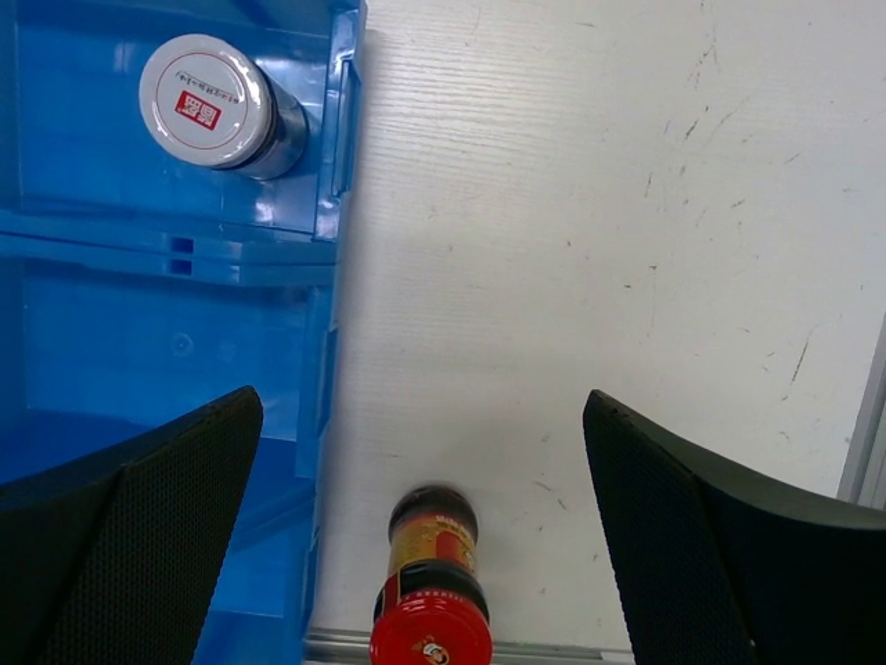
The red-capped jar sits 18.4 cm from the gripper's fingertips.
